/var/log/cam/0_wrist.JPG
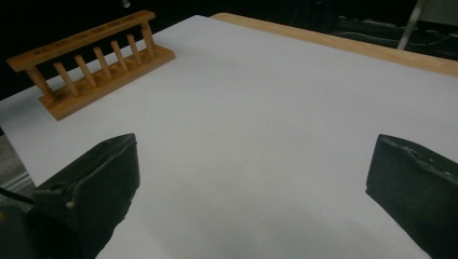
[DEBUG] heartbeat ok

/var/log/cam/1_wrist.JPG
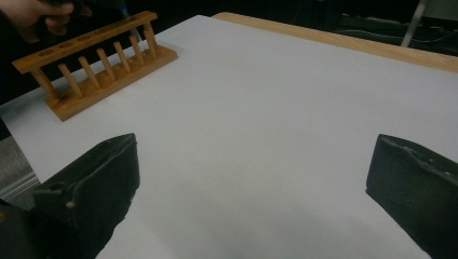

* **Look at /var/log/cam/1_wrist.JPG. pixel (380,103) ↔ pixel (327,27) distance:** 1525 mm
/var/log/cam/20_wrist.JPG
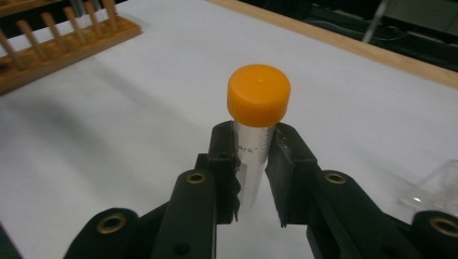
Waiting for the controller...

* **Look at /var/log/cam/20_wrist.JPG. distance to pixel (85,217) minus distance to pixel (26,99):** -101 mm
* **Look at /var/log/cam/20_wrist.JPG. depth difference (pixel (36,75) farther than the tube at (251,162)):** 252 mm
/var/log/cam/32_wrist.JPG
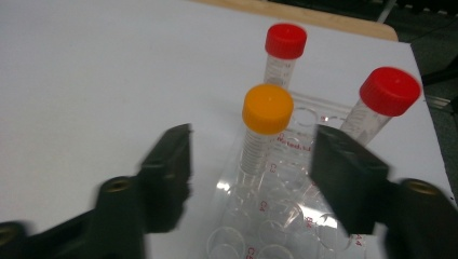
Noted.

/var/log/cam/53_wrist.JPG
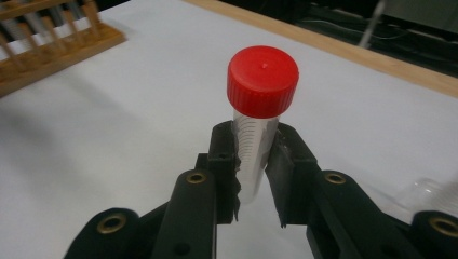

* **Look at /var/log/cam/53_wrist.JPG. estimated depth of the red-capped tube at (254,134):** 74 mm
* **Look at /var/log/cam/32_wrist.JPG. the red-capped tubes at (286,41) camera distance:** 115 mm
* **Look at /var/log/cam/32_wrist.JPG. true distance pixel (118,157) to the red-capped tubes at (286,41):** 178 mm
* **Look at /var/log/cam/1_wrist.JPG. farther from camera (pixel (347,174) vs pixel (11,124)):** pixel (11,124)
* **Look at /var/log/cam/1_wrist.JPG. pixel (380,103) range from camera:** 324 mm
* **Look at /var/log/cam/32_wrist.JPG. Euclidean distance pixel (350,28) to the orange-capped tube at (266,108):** 408 mm
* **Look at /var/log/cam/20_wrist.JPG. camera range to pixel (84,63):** 370 mm
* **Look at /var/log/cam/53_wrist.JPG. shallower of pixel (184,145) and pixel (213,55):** pixel (184,145)
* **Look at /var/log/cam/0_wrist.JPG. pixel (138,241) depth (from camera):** 220 mm
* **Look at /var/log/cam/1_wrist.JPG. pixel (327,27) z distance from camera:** 1612 mm
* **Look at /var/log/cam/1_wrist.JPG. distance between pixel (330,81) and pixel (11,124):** 519 mm
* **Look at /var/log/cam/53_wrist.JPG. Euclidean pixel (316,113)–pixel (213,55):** 200 mm
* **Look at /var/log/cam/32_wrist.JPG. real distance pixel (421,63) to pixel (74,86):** 1721 mm
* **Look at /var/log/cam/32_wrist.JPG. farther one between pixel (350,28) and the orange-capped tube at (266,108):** pixel (350,28)
